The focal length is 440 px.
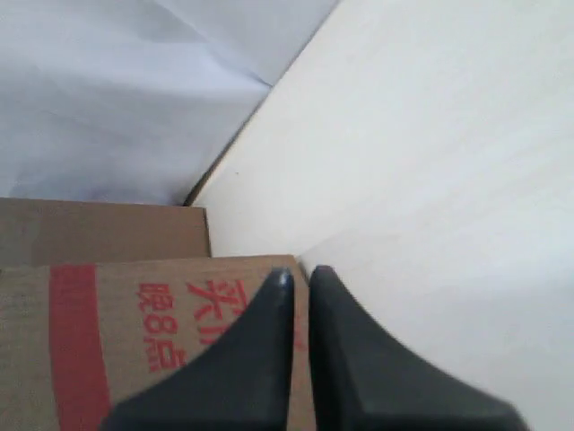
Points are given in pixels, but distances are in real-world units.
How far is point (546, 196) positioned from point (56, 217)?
1.201 ft

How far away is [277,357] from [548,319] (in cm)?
15.0

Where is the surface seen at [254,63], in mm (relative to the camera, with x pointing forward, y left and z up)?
(340, 24, 104)

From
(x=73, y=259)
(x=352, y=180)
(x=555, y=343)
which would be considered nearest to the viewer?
(x=555, y=343)

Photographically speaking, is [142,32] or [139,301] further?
[142,32]

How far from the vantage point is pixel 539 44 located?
0.188 metres

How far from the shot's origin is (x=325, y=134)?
0.307m

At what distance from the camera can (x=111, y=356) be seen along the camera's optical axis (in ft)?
0.666

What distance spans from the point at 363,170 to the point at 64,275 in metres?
0.173

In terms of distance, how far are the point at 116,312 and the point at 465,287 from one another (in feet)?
0.546

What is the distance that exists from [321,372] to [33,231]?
352mm

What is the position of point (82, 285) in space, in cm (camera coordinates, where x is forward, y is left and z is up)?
(21.7, 9.9, -4.2)

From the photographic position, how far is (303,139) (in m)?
0.329

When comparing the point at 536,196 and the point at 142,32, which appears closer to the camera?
the point at 536,196

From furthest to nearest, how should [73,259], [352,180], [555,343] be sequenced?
[73,259] > [352,180] > [555,343]

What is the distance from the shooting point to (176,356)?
0.216m

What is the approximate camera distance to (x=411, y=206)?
238 millimetres

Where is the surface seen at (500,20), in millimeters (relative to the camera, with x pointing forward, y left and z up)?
(203, -98, 81)

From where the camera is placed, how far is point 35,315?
0.198 metres

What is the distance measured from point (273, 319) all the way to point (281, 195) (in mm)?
262

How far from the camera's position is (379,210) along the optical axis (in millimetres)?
257

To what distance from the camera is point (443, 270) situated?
218 mm

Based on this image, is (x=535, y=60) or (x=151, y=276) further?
(x=151, y=276)
